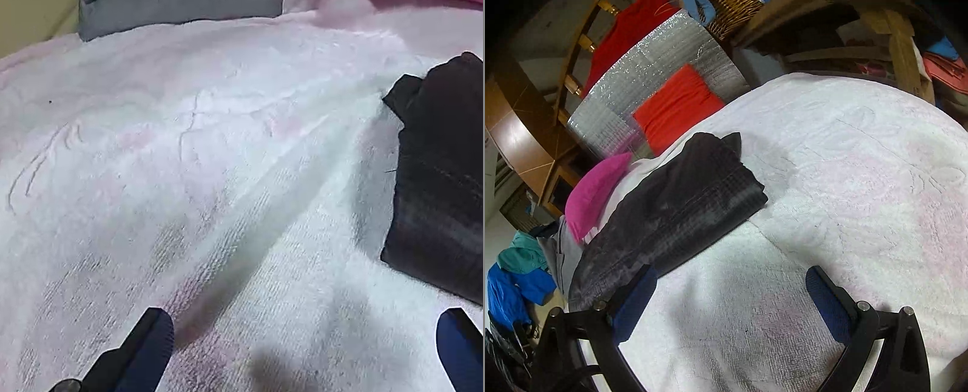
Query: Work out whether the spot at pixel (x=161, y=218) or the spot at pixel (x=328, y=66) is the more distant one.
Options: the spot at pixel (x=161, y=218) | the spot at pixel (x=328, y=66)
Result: the spot at pixel (x=328, y=66)
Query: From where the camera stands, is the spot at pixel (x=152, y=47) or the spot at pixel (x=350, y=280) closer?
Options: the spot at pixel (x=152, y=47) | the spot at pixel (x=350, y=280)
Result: the spot at pixel (x=350, y=280)
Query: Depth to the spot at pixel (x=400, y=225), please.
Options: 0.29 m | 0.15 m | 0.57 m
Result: 0.15 m
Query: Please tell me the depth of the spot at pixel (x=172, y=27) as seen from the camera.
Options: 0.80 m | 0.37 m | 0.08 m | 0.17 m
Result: 0.37 m
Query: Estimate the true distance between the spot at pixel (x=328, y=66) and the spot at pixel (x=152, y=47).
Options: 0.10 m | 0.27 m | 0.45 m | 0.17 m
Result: 0.17 m
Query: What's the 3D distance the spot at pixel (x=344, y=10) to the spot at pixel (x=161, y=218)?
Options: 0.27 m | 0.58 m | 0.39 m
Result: 0.39 m
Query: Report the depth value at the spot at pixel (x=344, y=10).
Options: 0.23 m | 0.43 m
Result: 0.43 m
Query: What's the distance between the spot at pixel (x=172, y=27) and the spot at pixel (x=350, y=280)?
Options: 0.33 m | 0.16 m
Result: 0.33 m
